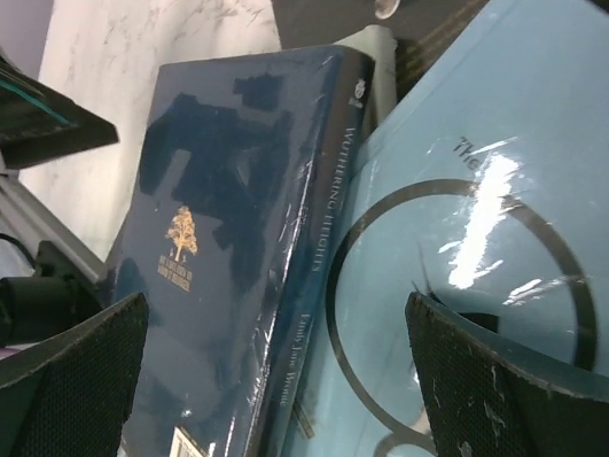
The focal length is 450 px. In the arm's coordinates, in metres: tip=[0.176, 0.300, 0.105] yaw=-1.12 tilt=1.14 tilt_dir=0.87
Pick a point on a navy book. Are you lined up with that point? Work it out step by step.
Navy book: pixel (226, 244)
Where the gripper would land if lowered straight down: (338, 299)
Offset right in the image ≈ -0.044 m
Offset up in the image ≈ 0.024 m
Image right, in the arm's axes = (cos(yaw), sin(yaw)) = (cos(-1.12), sin(-1.12)) = (0.436, -0.900)
Image up, in the arm's axes = (-sin(yaw), cos(yaw)) = (0.900, 0.436)
Move = offset right * image right + offset up * image up = -0.044 * (0.436, -0.900) + 0.024 * (0.900, 0.436) = (0.002, 0.050) m
Goal = tip + move = (0.176, 0.300) + (0.002, 0.050) = (0.178, 0.350) m
Distance to move = sqrt(0.002^2 + 0.050^2) = 0.050 m
Lined up (within 0.02 m)? 0.050 >= 0.02, so no
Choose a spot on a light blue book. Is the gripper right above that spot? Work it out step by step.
Light blue book: pixel (501, 188)
Where the gripper would land if lowered straight down: (338, 299)
Offset right in the image ≈ 0.064 m
Offset up in the image ≈ 0.035 m
Image right, in the arm's axes = (cos(yaw), sin(yaw)) = (cos(-1.12), sin(-1.12)) = (0.436, -0.900)
Image up, in the arm's axes = (-sin(yaw), cos(yaw)) = (0.900, 0.436)
Move = offset right * image right + offset up * image up = 0.064 * (0.436, -0.900) + 0.035 * (0.900, 0.436) = (0.059, -0.042) m
Goal = tip + move = (0.176, 0.300) + (0.059, -0.042) = (0.235, 0.258) m
Distance to move = sqrt(0.059^2 + (-0.042)^2) = 0.072 m
Lined up (within 0.02 m)? 0.072 >= 0.02, so no
